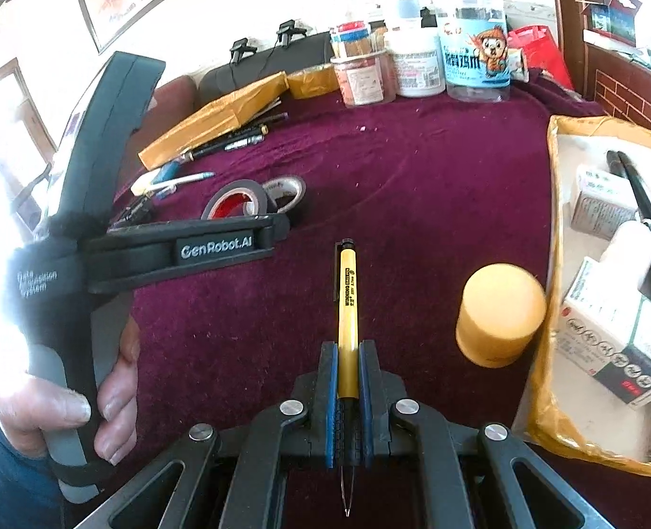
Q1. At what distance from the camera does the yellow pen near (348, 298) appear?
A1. The yellow pen near (348, 298) sits about 13.9 centimeters away.

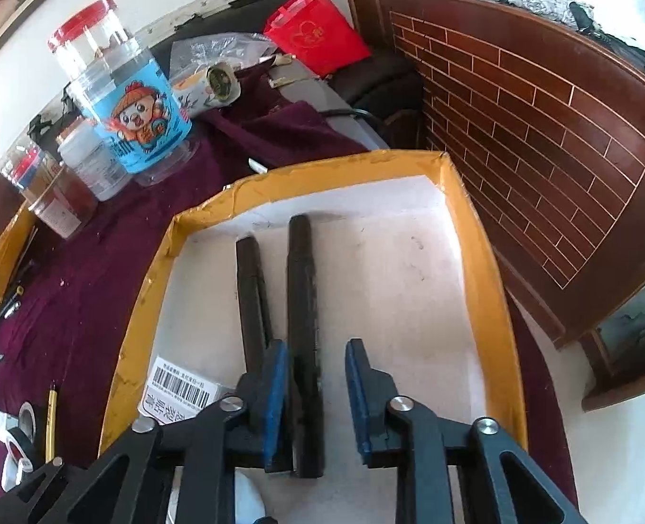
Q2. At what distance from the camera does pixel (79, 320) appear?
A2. Pixel (79, 320) sits about 20.9 centimeters away.

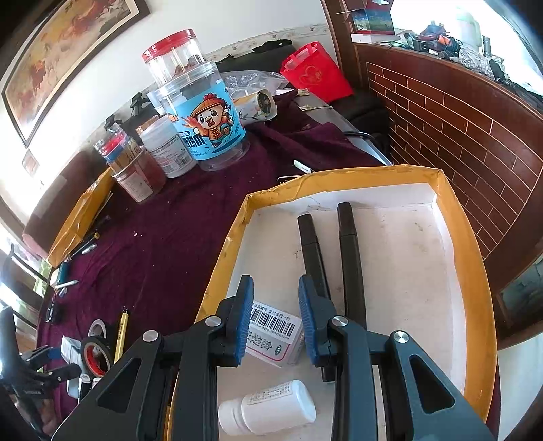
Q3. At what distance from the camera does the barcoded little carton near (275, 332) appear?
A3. The barcoded little carton near (275, 332) sits about 11.4 centimeters away.

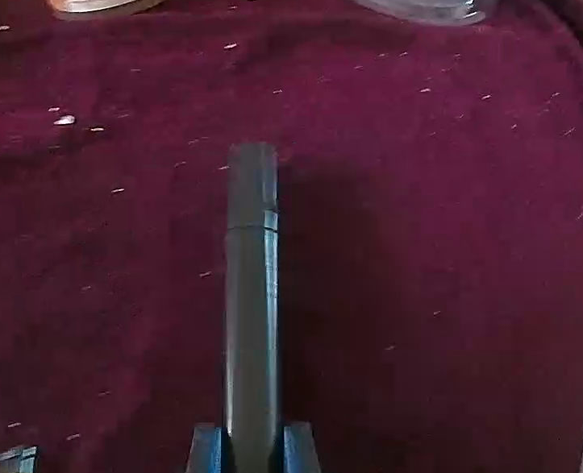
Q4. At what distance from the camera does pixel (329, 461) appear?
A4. Pixel (329, 461) sits about 12.2 centimeters away.

